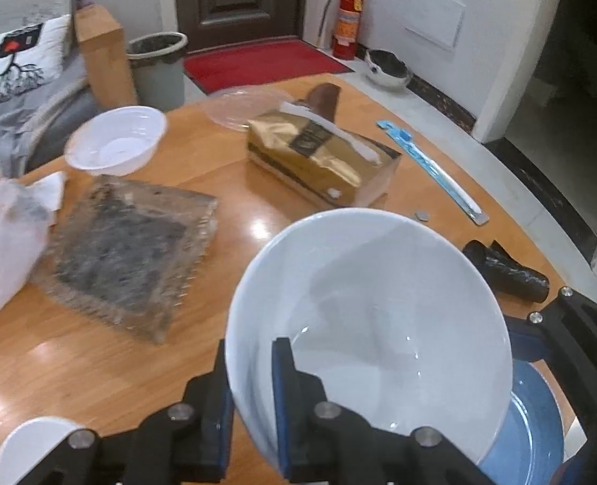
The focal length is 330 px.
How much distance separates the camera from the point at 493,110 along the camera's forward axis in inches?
51.58

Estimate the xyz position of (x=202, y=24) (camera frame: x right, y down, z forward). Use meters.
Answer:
(-0.510, -1.286, 1.553)

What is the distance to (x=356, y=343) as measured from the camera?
0.519 feet

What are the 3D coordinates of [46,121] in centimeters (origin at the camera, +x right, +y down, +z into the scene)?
(-66.1, -34.4, 64.7)

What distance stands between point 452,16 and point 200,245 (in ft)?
5.56

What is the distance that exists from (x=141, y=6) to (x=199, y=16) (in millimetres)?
461

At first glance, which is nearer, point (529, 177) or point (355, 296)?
point (355, 296)

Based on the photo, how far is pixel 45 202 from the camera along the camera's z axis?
1.023ft

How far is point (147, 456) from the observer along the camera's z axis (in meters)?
0.06

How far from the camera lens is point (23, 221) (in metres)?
0.24

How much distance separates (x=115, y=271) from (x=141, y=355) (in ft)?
0.30

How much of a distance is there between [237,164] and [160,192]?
126 millimetres

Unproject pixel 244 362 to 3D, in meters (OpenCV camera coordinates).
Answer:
(-0.017, 0.039, 0.101)

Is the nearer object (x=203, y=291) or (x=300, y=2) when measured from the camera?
(x=203, y=291)

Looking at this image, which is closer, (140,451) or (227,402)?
(140,451)

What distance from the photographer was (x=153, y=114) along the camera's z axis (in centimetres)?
40.7

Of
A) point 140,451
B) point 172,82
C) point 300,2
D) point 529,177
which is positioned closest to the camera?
point 140,451

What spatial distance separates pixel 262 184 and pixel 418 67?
1.65 metres

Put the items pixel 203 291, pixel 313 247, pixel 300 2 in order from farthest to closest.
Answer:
pixel 300 2
pixel 203 291
pixel 313 247

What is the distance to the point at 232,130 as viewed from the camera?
45.2cm

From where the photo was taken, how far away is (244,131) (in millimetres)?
452

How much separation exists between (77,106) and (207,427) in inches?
37.33

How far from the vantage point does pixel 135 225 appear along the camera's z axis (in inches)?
12.64
